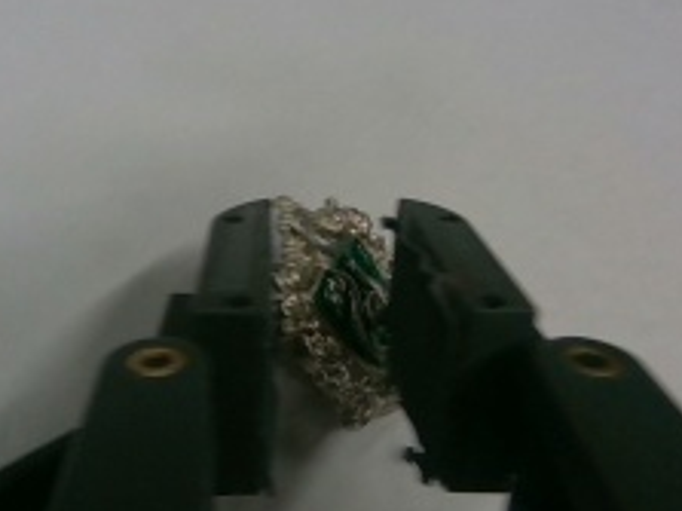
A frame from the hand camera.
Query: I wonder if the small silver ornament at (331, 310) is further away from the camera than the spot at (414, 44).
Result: No.
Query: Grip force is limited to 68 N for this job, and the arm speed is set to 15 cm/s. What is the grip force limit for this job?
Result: 68 N
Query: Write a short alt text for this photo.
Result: A dark robot gripper holds a glittery ornament with a green patch above a pale surface.
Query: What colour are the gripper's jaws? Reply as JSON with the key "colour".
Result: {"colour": "black"}
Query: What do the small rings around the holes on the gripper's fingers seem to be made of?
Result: Brass or a similar metal
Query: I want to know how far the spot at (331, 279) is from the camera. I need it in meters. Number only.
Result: 0.095
